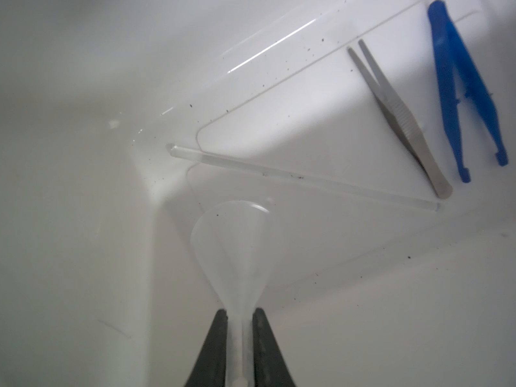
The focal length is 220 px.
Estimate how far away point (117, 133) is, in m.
0.168
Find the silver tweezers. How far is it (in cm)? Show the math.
Position in the image: (399, 117)
Endpoints: (360, 59), (451, 194)
Apparent size = √((451 − 360)² + (194 − 59)²) = 163 px
Actual size ≈ 11.3 cm
Distance = focal length × actual size ÷ apparent size = 220 × 11.3 ÷ 163 = 15.3 cm
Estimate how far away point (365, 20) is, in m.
0.133
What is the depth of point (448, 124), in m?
0.145
